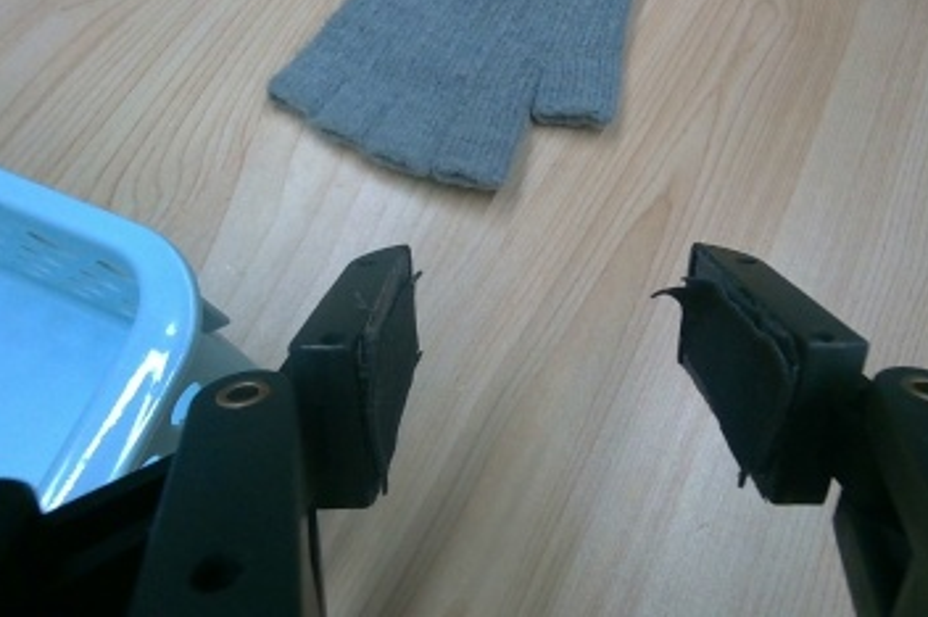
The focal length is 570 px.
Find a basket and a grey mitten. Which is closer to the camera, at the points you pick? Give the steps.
Basket: at (77, 307), depth: about 16.9 cm
Grey mitten: at (431, 67), depth: about 20.5 cm
Compare the depths: 16.9 < 20.5
Closer to the camera: basket
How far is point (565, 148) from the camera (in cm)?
20.2
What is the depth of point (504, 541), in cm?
15.6
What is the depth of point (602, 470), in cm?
16.3
